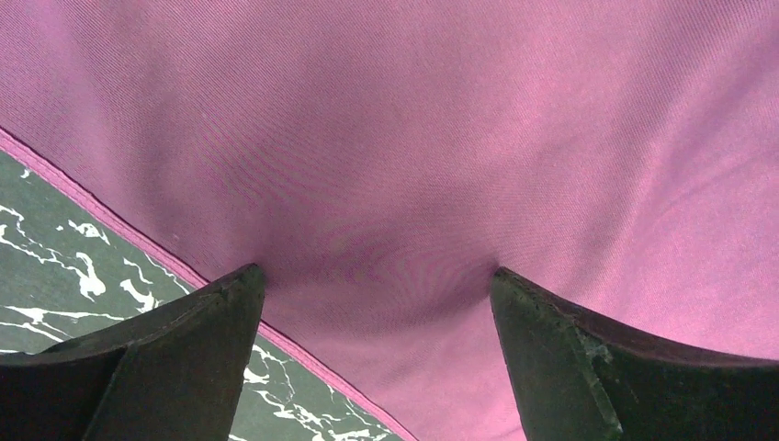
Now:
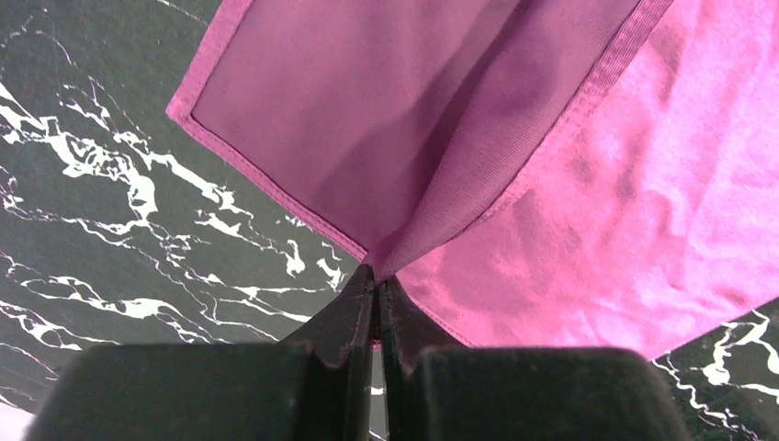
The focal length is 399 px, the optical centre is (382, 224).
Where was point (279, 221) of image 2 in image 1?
[62, 228]
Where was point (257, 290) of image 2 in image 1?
[43, 313]
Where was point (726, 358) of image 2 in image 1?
hidden
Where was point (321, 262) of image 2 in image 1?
[125, 284]
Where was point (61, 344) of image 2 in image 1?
out of view
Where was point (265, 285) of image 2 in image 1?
[52, 307]
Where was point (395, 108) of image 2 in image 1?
[204, 97]
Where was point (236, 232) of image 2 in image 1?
[0, 237]
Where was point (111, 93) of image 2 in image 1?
out of view
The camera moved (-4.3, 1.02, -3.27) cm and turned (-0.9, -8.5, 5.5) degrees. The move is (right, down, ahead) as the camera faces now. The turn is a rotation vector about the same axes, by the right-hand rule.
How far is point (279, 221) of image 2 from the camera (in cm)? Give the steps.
Same point in image 1: (62, 228)
Lens distortion: small
Without the rotation = (62, 228) rotated by (0.9, 8.5, -5.5) degrees = (151, 247)
Parallax in x = 151 − 279 = -128 px
Pixels from centre = 151 − 382 = -231 px
Depth = (focal length × move right − pixels from centre × move ahead) / parallax = (399 × (-4.3) − (-231) × (-3.27)) / (-128) = (-1715.7 − 755.37) / (-128) = -2471.07 / (-128) = 19.3 cm
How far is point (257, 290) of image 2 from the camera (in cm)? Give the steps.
Same point in image 1: (43, 313)
Lens distortion: small
Without the rotation = (43, 313) rotated by (0.9, 8.5, -5.5) degrees = (143, 324)
Parallax in x = 143 − 257 = -114 px
Pixels from centre = 143 − 382 = -239 px
Depth = (focal length × move right − pixels from centre × move ahead) / parallax = (399 × (-4.3) − (-239) × (-3.27)) / (-114) = (-1715.7 − 781.53) / (-114) = -2497.23 / (-114) = 21.9 cm
